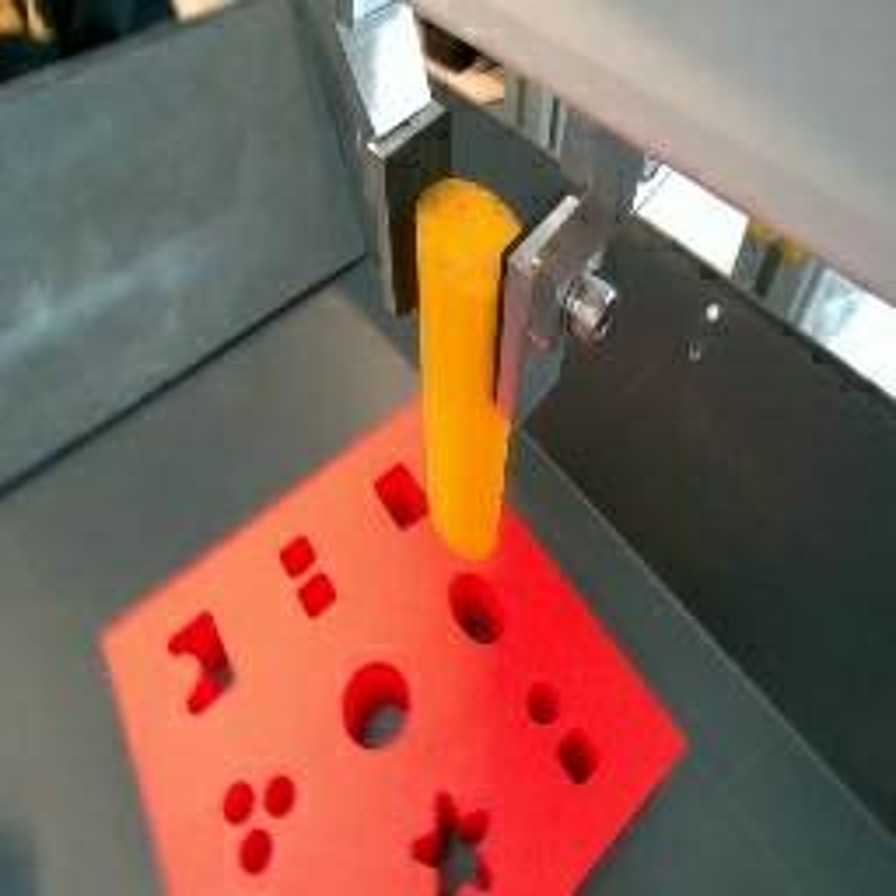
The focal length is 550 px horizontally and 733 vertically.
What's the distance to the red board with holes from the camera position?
288 millimeters.
